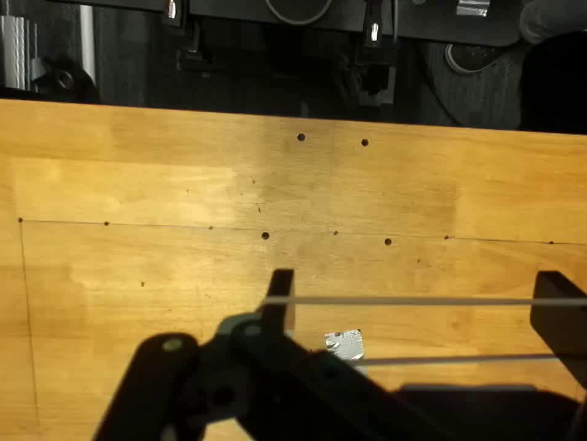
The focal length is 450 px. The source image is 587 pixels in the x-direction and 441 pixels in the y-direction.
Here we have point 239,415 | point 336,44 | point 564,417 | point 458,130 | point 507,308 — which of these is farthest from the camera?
point 336,44

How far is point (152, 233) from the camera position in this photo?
0.574 meters

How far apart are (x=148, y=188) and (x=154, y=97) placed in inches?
33.86

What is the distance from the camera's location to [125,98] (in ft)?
4.378

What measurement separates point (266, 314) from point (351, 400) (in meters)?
0.049

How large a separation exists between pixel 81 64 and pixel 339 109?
0.732 metres

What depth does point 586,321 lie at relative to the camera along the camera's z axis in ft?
0.397

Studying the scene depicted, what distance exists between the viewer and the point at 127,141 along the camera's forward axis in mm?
551

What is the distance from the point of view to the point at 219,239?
1.882 ft

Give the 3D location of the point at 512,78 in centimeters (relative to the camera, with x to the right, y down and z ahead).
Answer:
(64.6, -41.8, 127.8)

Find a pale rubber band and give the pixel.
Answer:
(414, 301)

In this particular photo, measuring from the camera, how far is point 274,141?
1.793 ft

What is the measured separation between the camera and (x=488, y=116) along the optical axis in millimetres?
1302

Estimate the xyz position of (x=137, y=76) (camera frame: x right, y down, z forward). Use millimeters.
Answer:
(-441, -409, 1320)

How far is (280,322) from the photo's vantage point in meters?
0.124

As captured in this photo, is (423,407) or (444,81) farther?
(444,81)

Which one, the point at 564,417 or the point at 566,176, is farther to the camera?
the point at 566,176

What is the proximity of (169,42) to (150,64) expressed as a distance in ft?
0.271
